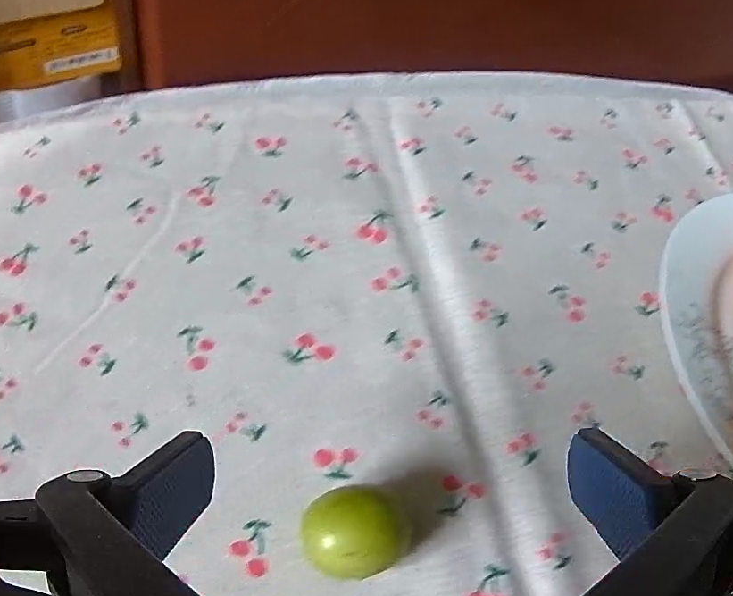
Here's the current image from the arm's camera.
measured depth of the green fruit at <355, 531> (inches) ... 7.2
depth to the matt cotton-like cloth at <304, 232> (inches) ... 10.9
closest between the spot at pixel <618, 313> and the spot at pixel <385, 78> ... spot at pixel <618, 313>
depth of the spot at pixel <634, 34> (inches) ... 13.5
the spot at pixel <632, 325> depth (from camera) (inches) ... 10.7
